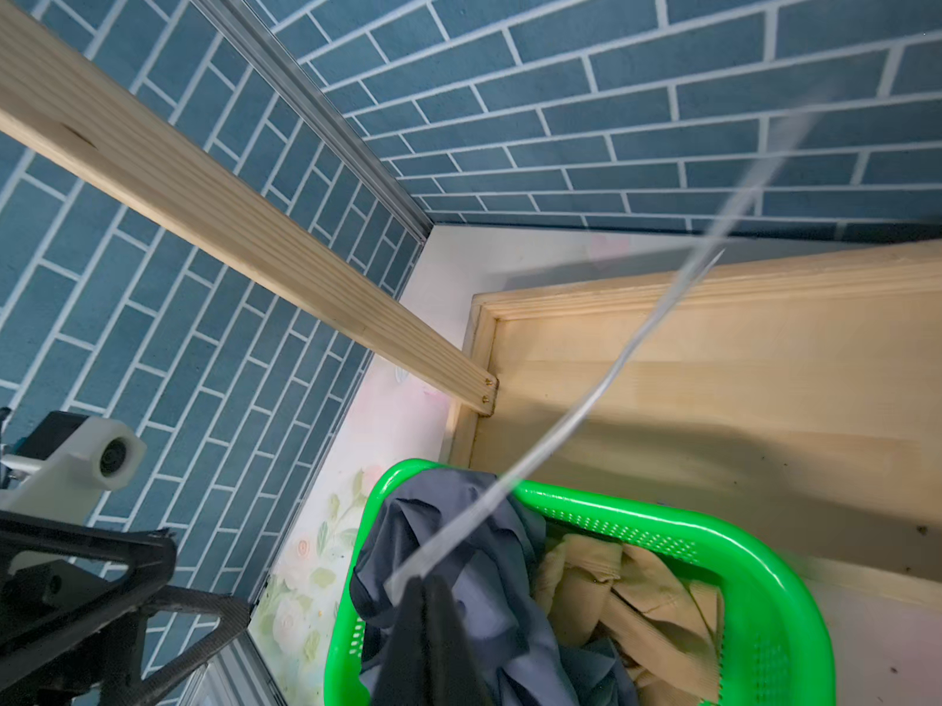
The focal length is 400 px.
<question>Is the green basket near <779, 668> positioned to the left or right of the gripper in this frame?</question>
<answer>right</answer>
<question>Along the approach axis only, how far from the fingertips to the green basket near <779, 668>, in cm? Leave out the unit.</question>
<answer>8.5</answer>
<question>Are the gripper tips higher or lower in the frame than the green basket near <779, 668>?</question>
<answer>higher</answer>
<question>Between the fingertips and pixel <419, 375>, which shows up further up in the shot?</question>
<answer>pixel <419, 375></answer>
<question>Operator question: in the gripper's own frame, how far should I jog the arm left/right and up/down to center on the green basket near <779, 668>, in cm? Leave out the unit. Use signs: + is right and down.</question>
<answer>22.9, 18.5</answer>
